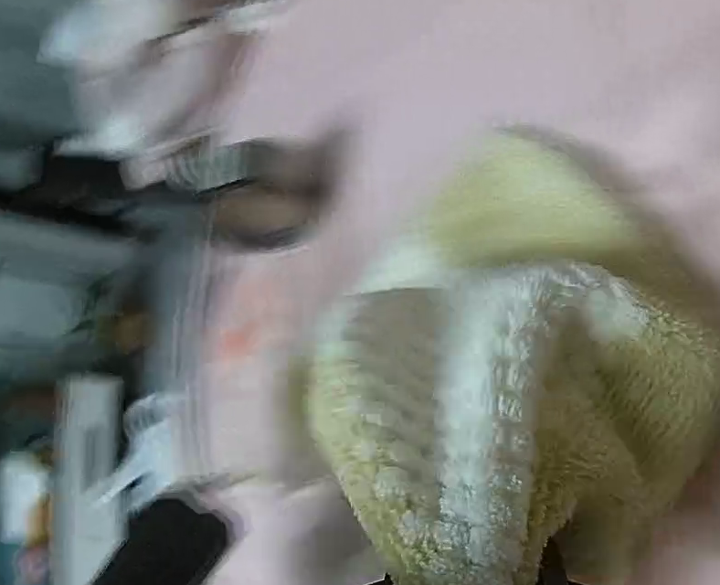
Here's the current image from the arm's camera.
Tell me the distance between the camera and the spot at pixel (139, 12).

Around 45.3 centimetres

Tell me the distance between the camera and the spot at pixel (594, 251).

Around 13.9 centimetres

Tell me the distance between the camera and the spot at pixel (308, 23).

Around 38.9 centimetres

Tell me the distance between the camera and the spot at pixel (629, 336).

Around 11.0 centimetres

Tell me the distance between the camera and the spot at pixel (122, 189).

Around 123.2 centimetres

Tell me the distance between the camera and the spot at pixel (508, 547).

Around 8.7 centimetres

